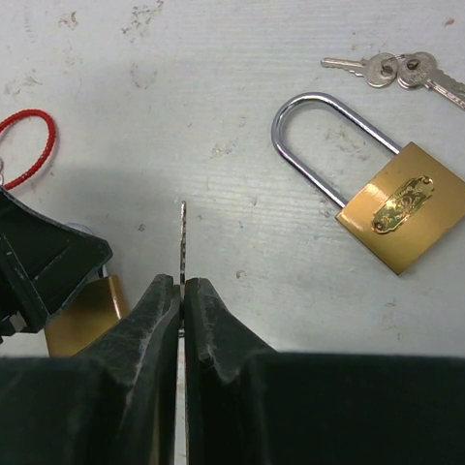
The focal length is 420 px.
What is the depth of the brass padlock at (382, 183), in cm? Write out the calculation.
True size: about 11.4 cm
Edges: (290, 98), (440, 236)
Size in the image = sqrt((440 - 290)^2 + (236 - 98)^2) = 204 px
Distance = focal length * true size / size in the image = 420 * 11.4 / 204 = 23.5 cm
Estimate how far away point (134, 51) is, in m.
0.314
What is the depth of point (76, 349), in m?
0.292
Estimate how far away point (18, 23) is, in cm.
36.6
